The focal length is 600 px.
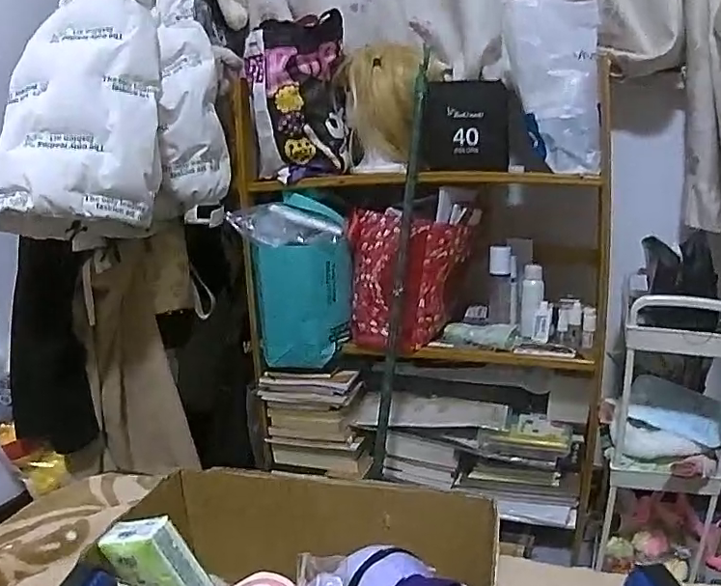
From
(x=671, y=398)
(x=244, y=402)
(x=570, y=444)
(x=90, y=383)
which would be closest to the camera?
(x=671, y=398)

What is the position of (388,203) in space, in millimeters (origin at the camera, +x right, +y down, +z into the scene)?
(52, -172, 1127)

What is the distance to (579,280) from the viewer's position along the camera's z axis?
120.2cm

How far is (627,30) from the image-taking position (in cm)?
101.3

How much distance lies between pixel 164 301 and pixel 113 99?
0.461m

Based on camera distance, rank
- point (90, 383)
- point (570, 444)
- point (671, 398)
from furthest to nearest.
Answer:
point (90, 383) > point (570, 444) > point (671, 398)

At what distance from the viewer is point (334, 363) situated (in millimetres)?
1181

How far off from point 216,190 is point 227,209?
0.164ft

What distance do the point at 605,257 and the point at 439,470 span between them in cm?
53.1

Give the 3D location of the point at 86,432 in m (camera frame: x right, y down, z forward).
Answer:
(-0.584, 0.278, 1.144)

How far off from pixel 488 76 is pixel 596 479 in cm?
81.8

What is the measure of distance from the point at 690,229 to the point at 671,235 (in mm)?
46

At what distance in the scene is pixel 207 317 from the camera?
1.299 meters

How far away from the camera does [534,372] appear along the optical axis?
1.106 meters

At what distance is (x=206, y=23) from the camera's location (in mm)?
1150

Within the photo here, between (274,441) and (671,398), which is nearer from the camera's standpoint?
(671,398)

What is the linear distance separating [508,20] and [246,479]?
36.49 inches

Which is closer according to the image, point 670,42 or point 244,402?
point 670,42

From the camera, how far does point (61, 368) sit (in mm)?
1094

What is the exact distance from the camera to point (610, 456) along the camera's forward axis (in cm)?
88.2

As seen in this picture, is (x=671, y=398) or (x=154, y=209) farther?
(x=154, y=209)

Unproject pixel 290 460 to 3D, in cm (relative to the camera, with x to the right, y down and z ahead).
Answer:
(-15.1, 35.2, 122.6)

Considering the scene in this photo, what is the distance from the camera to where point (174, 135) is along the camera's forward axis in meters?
1.020
